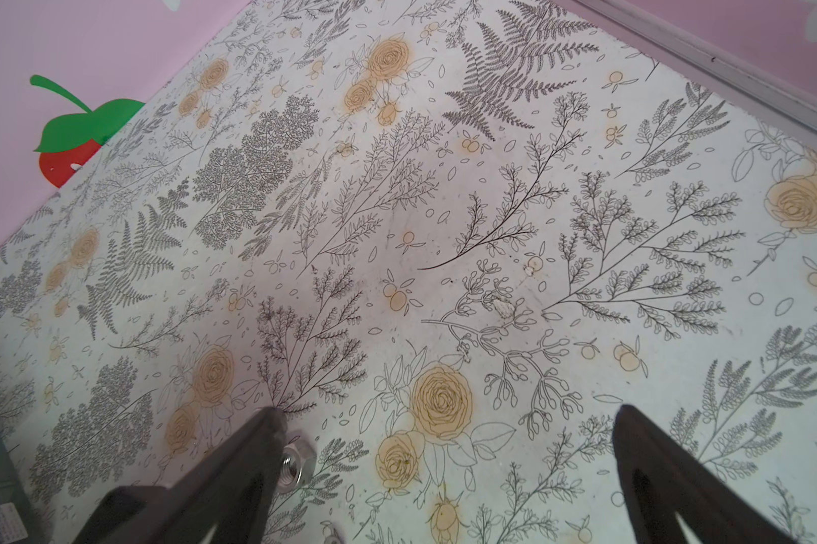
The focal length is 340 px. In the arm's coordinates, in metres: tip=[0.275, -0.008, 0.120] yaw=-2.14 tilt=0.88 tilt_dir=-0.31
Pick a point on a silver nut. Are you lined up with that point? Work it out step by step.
Silver nut: pixel (295, 462)
Spot straight below the gripper: (508, 405)
Offset right in the image ~ -0.139 m
Offset up in the image ~ -0.035 m
Image right, in the arm's axes = (cos(yaw), sin(yaw)) = (cos(-2.14), sin(-2.14)) = (-0.539, -0.842)
Image up, in the arm's axes = (-sin(yaw), cos(yaw)) = (0.842, -0.539)
Move = offset right * image right + offset up * image up = -0.139 * (-0.539, -0.842) + (-0.035) * (0.842, -0.539) = (0.045, 0.136) m
Target = tip + move = (0.275, -0.008) + (0.045, 0.136) = (0.320, 0.128) m
Length of the move = sqrt(0.045**2 + 0.136**2) = 0.143 m
Lined up (within 0.02 m)? 0.143 >= 0.02, so no
